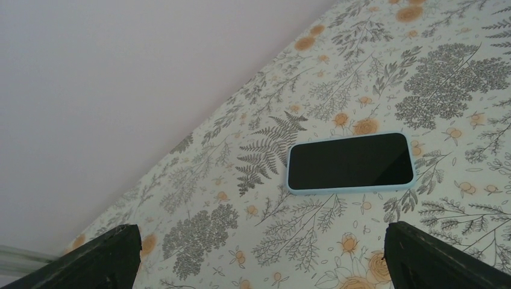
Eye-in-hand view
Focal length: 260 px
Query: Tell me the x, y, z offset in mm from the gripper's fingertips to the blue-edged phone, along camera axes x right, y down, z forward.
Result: [126, -11, 223]
